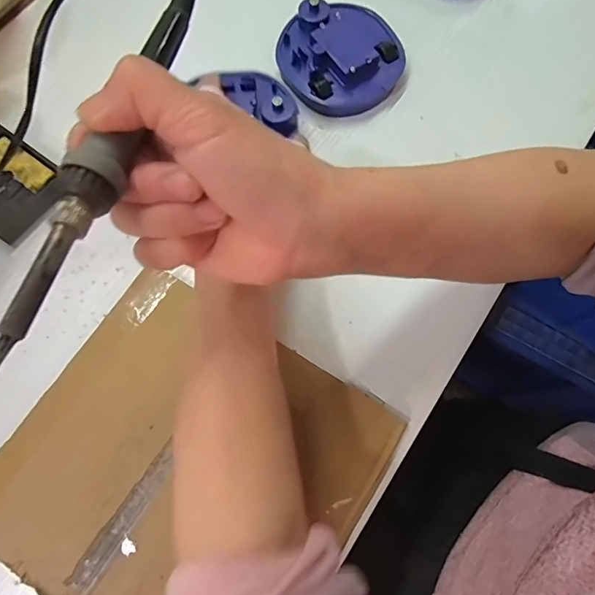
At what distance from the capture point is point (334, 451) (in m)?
0.282

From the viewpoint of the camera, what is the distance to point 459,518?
0.373 metres

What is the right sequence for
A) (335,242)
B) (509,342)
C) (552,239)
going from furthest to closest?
1. (509,342)
2. (552,239)
3. (335,242)

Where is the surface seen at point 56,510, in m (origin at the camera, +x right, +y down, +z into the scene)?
(-0.156, 0.138, 0.268)

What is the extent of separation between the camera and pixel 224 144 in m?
0.159

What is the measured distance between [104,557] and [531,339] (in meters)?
0.672

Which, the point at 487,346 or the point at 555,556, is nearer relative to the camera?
the point at 555,556

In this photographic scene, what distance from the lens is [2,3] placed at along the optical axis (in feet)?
1.273

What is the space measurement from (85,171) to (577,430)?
1.408 ft

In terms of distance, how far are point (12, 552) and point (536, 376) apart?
0.744 metres

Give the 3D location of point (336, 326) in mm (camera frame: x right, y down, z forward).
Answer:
(30, 22, 314)

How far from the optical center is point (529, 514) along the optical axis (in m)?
0.319

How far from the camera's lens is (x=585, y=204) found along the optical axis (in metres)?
0.225

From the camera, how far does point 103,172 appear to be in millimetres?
159

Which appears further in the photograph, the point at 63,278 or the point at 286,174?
the point at 63,278

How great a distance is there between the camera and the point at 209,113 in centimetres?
15.8

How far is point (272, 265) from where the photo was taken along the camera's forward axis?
190 mm

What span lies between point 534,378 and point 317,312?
58.0 cm

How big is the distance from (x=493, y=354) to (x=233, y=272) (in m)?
0.650

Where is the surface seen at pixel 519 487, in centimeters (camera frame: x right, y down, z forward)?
(18.9, 16.1, 34.4)

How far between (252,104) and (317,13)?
0.386 ft

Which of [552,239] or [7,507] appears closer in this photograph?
[552,239]

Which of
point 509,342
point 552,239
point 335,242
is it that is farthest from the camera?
point 509,342
